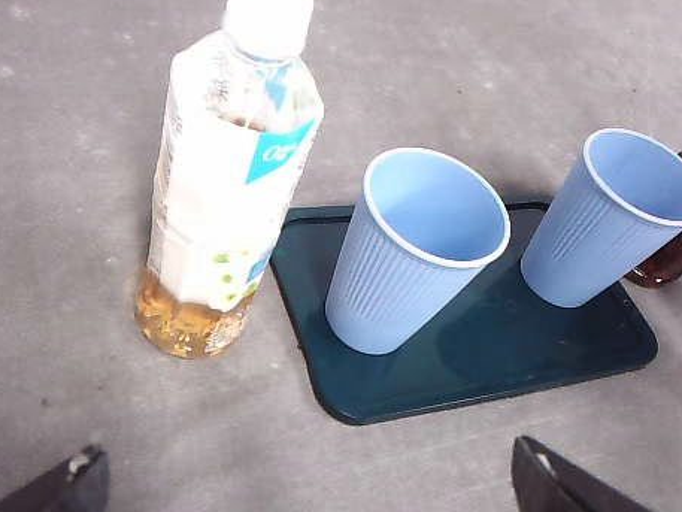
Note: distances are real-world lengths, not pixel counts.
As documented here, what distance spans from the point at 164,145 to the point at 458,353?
0.785ft

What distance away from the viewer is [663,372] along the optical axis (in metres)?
0.493

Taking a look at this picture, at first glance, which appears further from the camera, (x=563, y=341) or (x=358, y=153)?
(x=358, y=153)

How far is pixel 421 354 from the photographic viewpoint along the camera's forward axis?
0.427 metres

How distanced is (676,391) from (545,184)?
0.199 metres

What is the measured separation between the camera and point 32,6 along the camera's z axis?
521 millimetres

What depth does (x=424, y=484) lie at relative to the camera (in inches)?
14.88

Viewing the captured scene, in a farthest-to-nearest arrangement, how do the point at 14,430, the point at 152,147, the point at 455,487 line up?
the point at 152,147
the point at 455,487
the point at 14,430

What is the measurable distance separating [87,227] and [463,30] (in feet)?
1.484

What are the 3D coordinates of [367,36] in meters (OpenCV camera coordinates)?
(0.024, -0.202, 0.644)

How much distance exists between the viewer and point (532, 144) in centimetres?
62.0

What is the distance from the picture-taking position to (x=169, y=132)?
0.903 ft

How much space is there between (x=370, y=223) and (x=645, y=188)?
0.753ft

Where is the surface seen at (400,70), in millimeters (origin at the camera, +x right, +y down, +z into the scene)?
(53, -166, 626)

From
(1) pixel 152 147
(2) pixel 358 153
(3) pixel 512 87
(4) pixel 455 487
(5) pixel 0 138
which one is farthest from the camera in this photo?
(3) pixel 512 87

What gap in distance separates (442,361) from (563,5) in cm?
54.7

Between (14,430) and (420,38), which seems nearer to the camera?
(14,430)

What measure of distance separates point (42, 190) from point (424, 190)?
0.235 m

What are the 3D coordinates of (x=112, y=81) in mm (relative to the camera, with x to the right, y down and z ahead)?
(-167, -127, 499)

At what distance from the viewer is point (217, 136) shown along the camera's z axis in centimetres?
25.6

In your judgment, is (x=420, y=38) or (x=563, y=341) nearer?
(x=563, y=341)

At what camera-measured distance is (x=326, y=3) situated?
2.154 ft

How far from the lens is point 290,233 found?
17.99 inches
